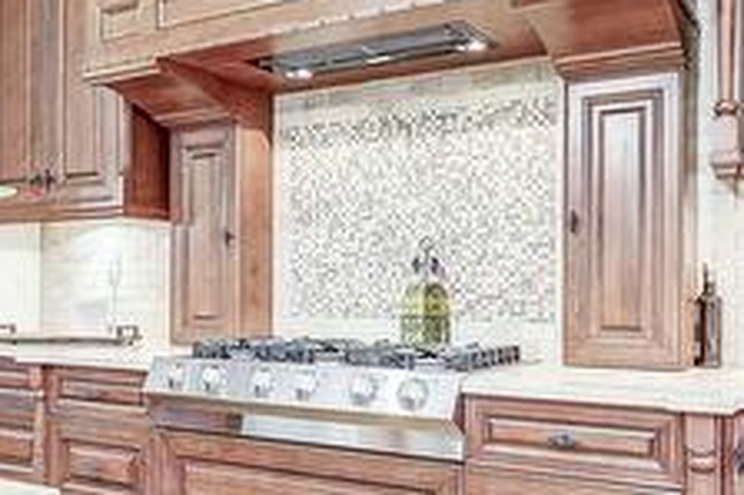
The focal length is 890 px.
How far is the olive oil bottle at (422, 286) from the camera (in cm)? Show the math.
Edge pixels: (426, 239), (426, 346)
Actual span ≈ 33.1 cm
Span in pixels = 346 - 239 = 107 px
Distance from the camera = focal length × actual span / span in pixels = 890 × 33.1 / 107 = 275.3 cm
